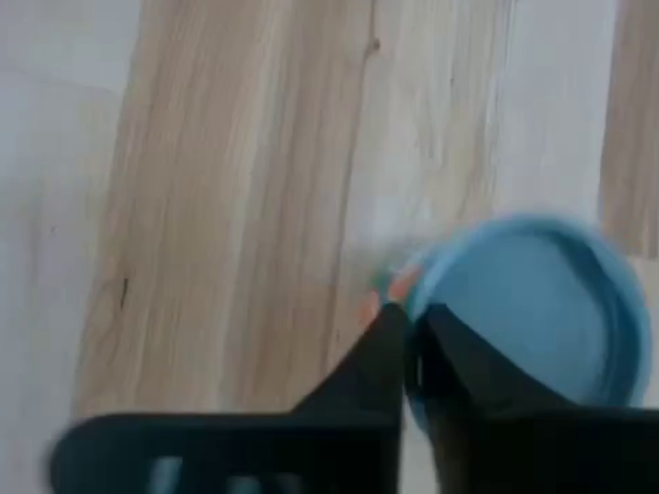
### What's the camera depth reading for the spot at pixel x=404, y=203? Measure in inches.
Looks like 5.6 inches.

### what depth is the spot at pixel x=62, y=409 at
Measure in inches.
5.1 inches or so.

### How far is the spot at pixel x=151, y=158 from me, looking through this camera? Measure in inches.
Maybe 5.3 inches.

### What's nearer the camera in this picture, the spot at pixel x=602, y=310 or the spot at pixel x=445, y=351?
It's the spot at pixel x=445, y=351.

